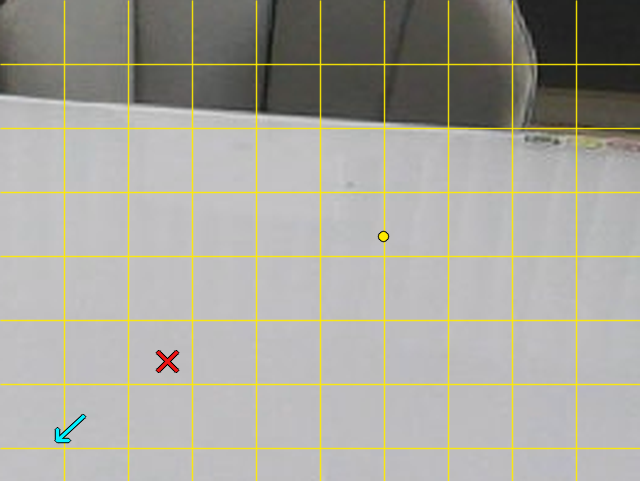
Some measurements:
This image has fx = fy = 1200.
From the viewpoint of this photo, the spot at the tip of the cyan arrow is 0.468 m away.
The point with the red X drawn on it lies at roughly 0.537 m from the camera.
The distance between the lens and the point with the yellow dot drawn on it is 0.698 m.
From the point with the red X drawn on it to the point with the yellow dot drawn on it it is 0.200 m.
